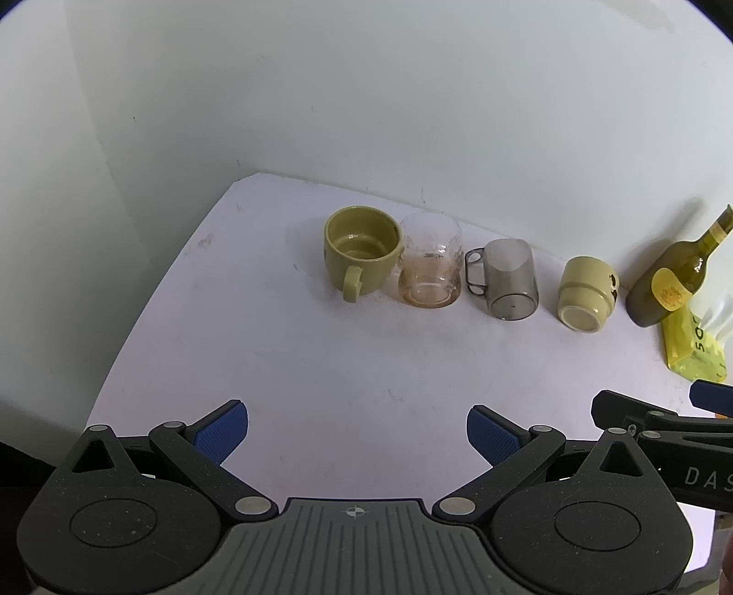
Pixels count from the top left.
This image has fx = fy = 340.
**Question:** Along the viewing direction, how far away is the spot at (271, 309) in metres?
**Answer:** 0.392 meters

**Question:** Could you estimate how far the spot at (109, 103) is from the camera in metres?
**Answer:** 0.439 meters

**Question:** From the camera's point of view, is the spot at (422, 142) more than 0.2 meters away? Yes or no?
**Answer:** Yes

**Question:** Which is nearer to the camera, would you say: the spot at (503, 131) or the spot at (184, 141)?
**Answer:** The spot at (503, 131)

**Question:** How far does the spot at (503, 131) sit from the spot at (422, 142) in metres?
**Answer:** 0.111 meters

